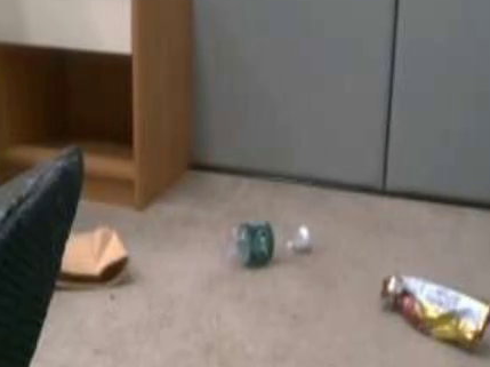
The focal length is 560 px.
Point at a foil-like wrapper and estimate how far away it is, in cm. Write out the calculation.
Location: (447, 314)
Edges: (382, 293), (486, 328)
Apparent size = √((486 − 382)² + (328 − 293)²) = 110 px
Real size ≈ 18.5 cm
Depth = focal length × real size / apparent size = 560 × 18.5 / 110 = 94.2 cm
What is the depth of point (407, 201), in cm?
150.2
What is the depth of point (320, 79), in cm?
151.1
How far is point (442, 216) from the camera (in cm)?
140.9
